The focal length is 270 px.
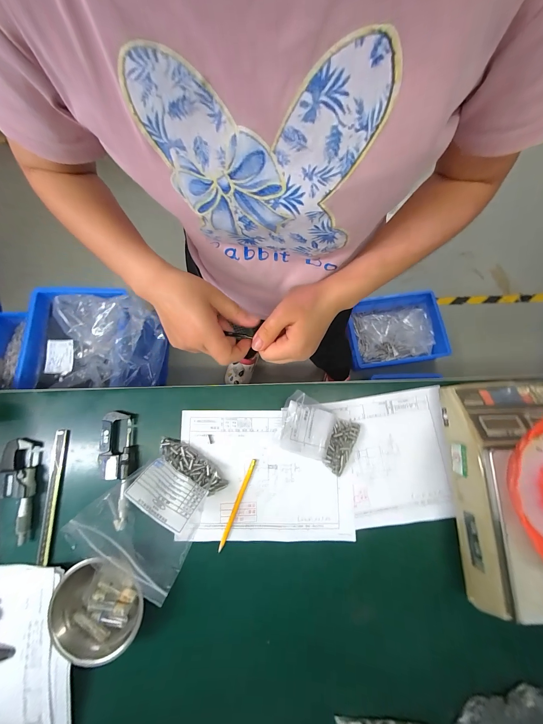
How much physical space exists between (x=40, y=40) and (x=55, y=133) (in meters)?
0.073

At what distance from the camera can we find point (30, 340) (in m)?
0.813

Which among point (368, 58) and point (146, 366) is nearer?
point (368, 58)

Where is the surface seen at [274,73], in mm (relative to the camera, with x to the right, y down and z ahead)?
(2, -154, 146)

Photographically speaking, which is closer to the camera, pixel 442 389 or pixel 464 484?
pixel 464 484

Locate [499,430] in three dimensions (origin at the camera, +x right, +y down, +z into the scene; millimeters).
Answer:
(338, 102, 403)

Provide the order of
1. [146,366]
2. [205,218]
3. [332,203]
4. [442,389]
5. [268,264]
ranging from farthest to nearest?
[146,366]
[442,389]
[268,264]
[205,218]
[332,203]

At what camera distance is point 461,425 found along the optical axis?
1.400 ft

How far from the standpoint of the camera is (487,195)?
265 mm

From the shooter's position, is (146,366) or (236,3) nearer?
(236,3)

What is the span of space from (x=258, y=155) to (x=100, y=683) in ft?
2.189

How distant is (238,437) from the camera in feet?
1.560

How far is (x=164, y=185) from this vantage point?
0.669 feet

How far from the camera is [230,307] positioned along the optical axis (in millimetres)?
287

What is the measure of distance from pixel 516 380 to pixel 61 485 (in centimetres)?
78.4

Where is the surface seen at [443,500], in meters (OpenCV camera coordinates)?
(0.283, 0.228, 0.448)

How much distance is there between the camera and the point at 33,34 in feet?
0.495

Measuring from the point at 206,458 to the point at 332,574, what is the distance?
300 mm

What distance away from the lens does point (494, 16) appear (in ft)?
0.406

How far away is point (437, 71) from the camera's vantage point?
138 millimetres

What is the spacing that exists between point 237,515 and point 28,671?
0.331 meters

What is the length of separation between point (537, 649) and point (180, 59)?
1.076 metres

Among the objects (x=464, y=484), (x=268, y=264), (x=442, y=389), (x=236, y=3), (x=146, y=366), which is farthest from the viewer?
(x=146, y=366)
